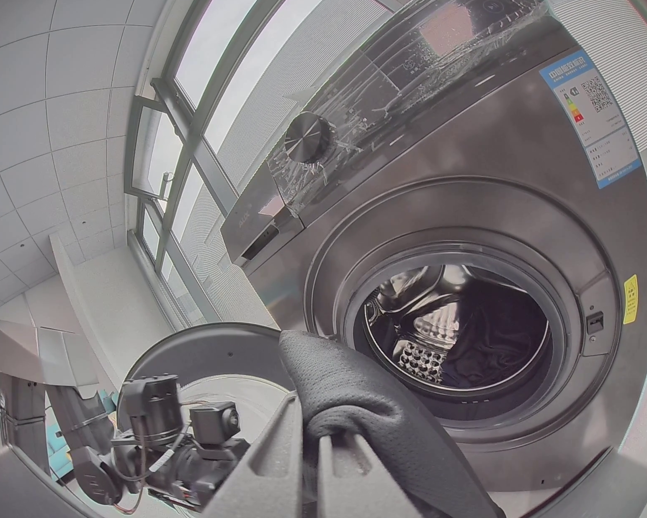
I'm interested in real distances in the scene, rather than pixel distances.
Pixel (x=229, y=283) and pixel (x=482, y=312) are 201.1 centimeters apart.
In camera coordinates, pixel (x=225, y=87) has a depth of 119.6 centimeters.
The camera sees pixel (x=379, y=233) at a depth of 25.1 centimeters.
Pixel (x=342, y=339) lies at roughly 34.6 centimeters from the camera.
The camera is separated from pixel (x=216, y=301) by 229.9 centimeters.
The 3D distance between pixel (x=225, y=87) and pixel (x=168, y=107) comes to 68.7 centimeters.
